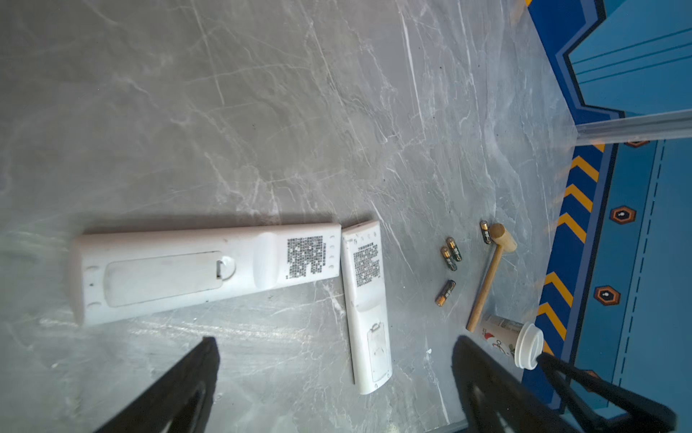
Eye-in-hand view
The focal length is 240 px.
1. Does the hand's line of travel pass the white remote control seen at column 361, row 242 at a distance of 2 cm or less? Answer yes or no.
No
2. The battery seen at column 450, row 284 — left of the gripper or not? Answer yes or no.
No
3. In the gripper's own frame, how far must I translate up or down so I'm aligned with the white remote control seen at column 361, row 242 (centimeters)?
down 4.9
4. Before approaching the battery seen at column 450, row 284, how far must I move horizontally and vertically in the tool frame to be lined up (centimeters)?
right 17.7, down 17.1
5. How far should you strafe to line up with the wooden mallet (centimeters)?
right 30.1
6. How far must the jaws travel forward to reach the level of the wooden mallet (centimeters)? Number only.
29.4
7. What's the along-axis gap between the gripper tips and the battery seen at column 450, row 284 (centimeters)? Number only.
22.1
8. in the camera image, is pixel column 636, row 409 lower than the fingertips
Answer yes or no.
Yes
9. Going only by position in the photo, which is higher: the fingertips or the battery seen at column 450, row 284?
The battery seen at column 450, row 284
